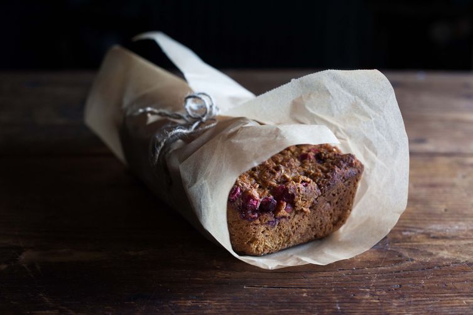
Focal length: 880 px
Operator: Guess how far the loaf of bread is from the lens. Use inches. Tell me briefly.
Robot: Roughly 23.8 inches from the viewpoint.
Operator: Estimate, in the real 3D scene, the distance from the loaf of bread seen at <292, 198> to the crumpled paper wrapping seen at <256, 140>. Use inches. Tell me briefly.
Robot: Somewhere around 1.9 inches.
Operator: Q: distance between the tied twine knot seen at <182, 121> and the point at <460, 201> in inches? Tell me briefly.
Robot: I get 9.0 inches.
